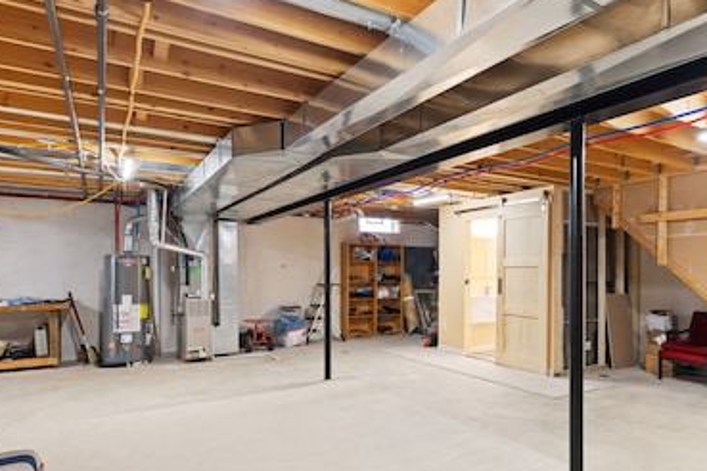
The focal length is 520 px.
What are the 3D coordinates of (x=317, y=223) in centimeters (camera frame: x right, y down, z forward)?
(-56, -19, 951)

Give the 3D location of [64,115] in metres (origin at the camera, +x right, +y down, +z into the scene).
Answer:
(-2.00, -0.83, 4.24)

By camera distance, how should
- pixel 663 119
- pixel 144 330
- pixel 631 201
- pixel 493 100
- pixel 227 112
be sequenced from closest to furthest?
1. pixel 493 100
2. pixel 663 119
3. pixel 227 112
4. pixel 631 201
5. pixel 144 330

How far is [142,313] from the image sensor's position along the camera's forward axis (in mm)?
7257

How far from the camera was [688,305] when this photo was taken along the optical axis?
18.3 ft

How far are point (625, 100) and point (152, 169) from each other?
16.0 feet

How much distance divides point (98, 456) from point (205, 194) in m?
2.76

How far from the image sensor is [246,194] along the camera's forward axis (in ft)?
19.1

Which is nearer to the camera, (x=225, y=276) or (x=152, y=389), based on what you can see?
(x=152, y=389)

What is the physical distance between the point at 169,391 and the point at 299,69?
3829 mm

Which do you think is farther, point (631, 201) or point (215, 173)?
point (631, 201)

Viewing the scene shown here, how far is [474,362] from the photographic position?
6.51 m

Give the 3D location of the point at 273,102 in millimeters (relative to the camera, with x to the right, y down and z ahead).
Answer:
(-501, -883, 3751)

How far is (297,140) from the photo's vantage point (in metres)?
3.59

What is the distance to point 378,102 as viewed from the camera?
2.60 meters

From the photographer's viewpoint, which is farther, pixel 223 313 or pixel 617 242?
pixel 223 313

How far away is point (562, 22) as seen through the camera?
5.56ft

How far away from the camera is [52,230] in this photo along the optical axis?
7836 millimetres

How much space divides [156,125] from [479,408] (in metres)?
3.47

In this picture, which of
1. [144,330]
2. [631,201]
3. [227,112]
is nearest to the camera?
[227,112]

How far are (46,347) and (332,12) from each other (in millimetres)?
6562

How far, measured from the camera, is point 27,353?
23.7ft

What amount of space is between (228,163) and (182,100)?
2.29 ft
